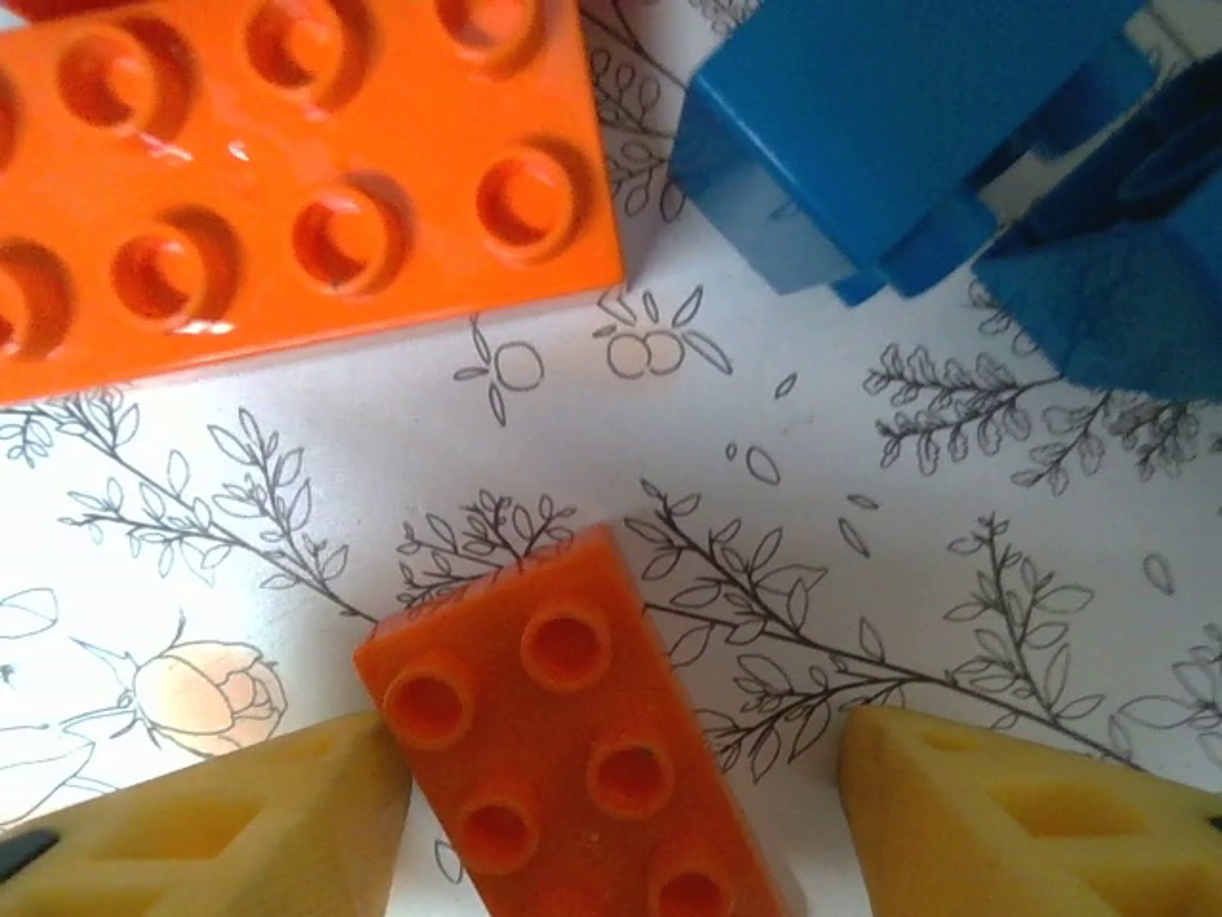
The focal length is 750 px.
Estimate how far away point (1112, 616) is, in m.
0.090
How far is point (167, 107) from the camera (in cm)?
6.2
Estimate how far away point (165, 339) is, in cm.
6.7
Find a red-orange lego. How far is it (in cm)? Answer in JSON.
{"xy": [527, 692], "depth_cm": 8.1}
